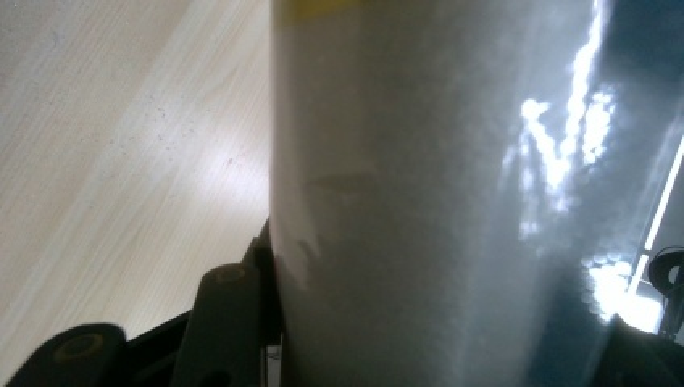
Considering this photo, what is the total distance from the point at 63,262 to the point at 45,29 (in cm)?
12.3

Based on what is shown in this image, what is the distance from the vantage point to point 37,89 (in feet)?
0.474

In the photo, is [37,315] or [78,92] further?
[37,315]

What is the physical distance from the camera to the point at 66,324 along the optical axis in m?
0.217

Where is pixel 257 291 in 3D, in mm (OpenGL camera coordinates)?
(-16, -19, -69)

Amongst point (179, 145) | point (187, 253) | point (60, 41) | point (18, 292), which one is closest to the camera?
point (60, 41)

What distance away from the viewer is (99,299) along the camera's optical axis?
0.771ft

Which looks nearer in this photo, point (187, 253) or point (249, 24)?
point (249, 24)

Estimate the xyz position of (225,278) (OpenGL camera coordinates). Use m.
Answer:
(-0.024, -0.018, -0.073)

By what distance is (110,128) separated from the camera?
0.609 feet

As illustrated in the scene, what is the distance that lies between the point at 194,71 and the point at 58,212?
114 mm

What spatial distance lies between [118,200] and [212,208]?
0.395ft

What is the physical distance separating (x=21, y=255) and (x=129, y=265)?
8.4 centimetres

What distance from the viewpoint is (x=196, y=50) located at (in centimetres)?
22.3

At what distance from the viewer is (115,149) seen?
0.195 metres

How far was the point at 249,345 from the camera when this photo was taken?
0.180 ft

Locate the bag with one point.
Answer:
[420,200]

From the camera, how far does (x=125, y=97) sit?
186 mm
